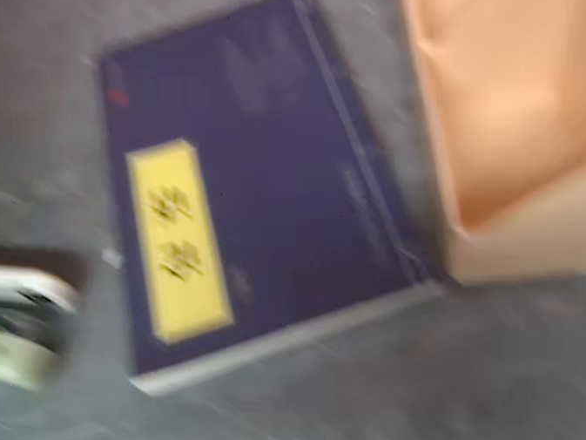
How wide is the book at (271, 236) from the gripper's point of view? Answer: Around 132 millimeters across.
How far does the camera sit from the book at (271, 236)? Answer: About 268 millimeters from the camera.
